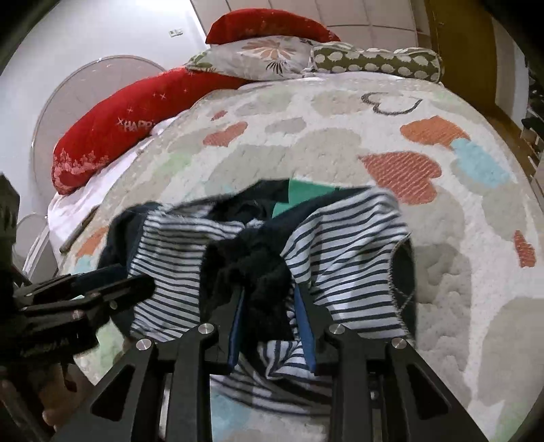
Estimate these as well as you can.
floral pillow pixel: column 265, row 58
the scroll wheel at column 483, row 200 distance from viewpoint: Not in view.
white quilt visible: 1.
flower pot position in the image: Can't see any flower pot.
pixel column 339, row 153 vs pixel column 102, row 163 closest: Pixel column 339, row 153.
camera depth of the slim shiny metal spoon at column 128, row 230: Not in this picture.
measured distance pixel column 278, row 275 to pixel column 236, row 139: 28.1 cm.
